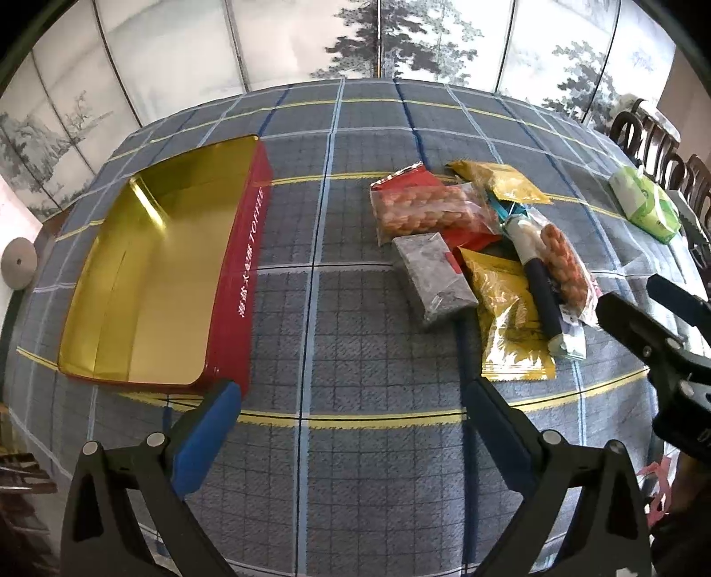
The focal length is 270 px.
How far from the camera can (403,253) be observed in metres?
0.17

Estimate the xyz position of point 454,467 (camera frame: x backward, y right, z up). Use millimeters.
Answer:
(-134, 60, -99)

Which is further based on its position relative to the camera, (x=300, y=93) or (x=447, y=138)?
(x=300, y=93)

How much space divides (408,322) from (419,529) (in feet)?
0.45

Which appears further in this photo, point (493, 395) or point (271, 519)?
point (271, 519)

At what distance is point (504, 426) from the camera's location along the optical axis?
2.87 inches

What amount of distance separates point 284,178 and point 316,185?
0.130 feet

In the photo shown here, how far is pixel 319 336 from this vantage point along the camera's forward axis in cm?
17.9

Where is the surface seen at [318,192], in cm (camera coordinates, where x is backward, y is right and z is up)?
(-24.2, -3.4, 10.3)

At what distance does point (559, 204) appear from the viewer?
0.783 feet

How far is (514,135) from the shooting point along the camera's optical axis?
1.012ft

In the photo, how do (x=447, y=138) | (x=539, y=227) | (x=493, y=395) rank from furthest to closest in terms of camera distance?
(x=447, y=138) > (x=539, y=227) > (x=493, y=395)

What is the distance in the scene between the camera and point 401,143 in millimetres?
281

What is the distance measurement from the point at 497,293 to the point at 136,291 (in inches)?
12.12

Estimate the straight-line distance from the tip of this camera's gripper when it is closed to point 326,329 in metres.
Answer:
0.06

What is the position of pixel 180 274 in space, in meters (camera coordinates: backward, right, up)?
(-0.210, -0.157, 0.025)

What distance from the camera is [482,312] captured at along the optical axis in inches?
6.45

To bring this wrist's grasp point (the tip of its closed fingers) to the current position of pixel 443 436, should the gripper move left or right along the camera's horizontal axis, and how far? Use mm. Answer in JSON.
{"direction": "right", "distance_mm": 54}

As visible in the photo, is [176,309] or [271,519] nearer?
[271,519]

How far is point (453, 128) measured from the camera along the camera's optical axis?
1.003 feet

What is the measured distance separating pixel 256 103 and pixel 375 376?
492 millimetres

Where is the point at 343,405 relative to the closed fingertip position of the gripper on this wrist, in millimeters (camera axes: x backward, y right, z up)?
(-27, -7, -29)

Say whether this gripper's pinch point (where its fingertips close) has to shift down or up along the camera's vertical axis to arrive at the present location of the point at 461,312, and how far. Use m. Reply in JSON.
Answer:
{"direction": "up", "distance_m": 0.028}

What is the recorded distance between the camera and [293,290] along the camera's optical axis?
195 millimetres

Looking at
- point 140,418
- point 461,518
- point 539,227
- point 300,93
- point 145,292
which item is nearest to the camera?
point 461,518

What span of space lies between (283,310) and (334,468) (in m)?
0.11

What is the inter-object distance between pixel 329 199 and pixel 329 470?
21.6 cm
